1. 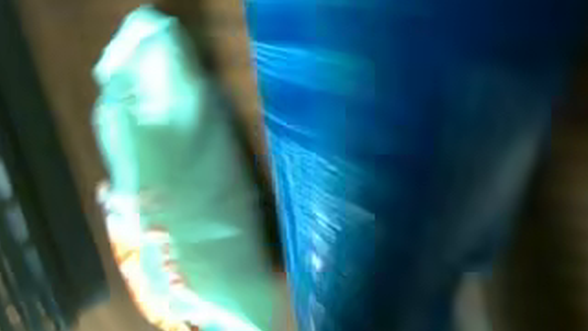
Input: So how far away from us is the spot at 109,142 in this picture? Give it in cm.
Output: 20.9 centimetres
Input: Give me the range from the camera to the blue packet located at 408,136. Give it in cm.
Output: 8.3 centimetres
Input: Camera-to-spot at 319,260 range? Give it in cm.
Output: 8.6 centimetres
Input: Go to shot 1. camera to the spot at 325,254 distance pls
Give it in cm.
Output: 8.5 centimetres
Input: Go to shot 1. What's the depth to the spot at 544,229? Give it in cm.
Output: 11.3 centimetres
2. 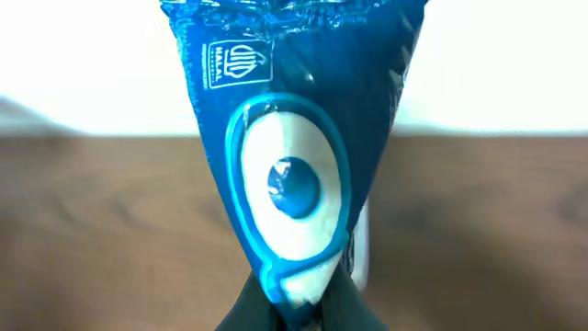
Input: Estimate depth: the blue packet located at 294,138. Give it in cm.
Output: 6.3 centimetres
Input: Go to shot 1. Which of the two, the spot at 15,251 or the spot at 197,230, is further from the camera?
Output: The spot at 15,251
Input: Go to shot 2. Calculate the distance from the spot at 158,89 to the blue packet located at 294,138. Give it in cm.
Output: 30.1 centimetres
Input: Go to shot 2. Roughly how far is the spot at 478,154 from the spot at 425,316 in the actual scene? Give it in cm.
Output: 17.5 centimetres
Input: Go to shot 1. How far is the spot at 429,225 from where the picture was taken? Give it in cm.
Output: 8.6 centimetres
